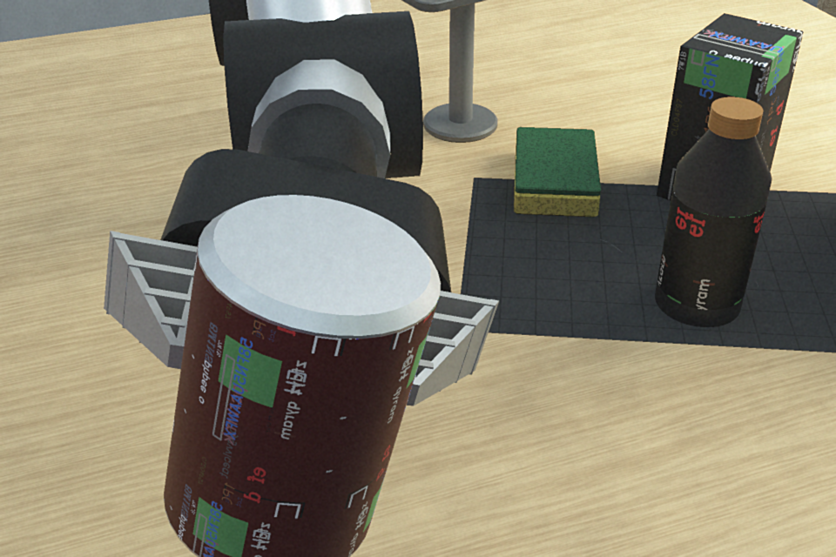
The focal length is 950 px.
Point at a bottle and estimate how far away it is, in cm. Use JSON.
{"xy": [715, 218], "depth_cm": 58.9}
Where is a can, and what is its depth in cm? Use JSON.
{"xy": [294, 377], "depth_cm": 26.6}
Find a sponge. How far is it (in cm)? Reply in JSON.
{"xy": [556, 172], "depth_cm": 75.4}
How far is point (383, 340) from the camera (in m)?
0.27
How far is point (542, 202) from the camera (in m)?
0.74
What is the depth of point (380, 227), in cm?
30.7
